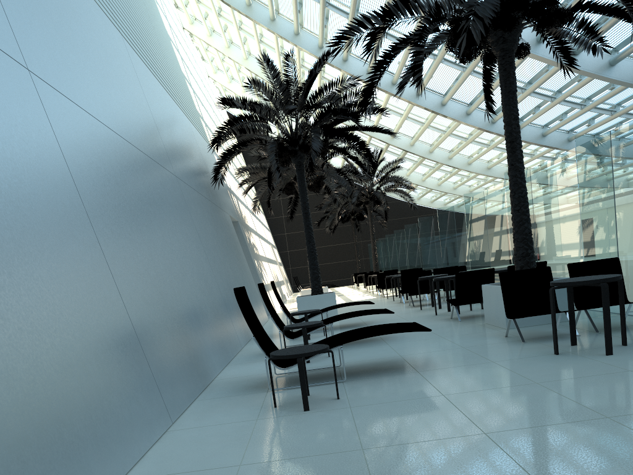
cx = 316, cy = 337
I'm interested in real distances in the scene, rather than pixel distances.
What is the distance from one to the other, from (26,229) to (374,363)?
421 cm

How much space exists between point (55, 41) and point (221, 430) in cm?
442

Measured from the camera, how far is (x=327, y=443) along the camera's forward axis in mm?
3804

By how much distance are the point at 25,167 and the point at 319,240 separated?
35.0 meters

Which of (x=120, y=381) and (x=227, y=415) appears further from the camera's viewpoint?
(x=227, y=415)

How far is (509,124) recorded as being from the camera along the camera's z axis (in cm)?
819

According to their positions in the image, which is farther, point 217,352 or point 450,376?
point 217,352

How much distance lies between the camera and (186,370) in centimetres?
596

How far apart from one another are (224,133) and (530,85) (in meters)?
10.0

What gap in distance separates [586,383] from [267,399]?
2927 mm

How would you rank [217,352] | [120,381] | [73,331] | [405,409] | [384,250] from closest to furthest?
[73,331] → [120,381] → [405,409] → [217,352] → [384,250]

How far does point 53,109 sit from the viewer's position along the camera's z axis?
4.82 m

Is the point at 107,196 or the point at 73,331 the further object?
the point at 107,196

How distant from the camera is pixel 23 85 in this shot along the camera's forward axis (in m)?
4.34

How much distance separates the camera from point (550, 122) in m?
19.0

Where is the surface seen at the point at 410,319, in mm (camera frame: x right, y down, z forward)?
(1936, -380, 11139)

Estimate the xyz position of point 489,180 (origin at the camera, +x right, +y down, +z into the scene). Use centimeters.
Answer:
(900, -818, 2799)

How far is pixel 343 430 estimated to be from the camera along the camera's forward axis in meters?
4.06

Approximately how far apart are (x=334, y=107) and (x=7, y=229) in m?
10.6

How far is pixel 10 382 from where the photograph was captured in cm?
280

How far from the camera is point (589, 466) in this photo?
285 cm

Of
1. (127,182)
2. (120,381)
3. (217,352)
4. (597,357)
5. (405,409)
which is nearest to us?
(120,381)

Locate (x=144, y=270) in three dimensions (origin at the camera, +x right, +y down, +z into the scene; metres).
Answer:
(-1.84, -0.72, 5.77)
